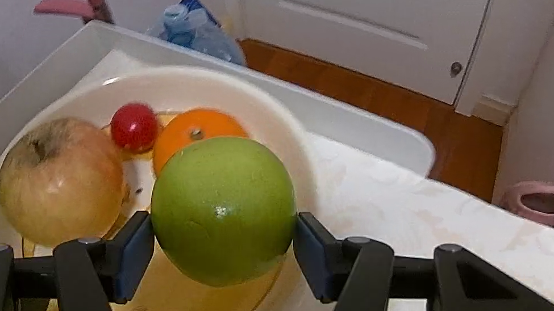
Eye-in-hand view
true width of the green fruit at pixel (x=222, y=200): 4.5 cm
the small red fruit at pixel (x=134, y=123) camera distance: 25.9 cm
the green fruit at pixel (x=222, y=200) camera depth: 12.1 cm
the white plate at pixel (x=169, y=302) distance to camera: 20.8 cm
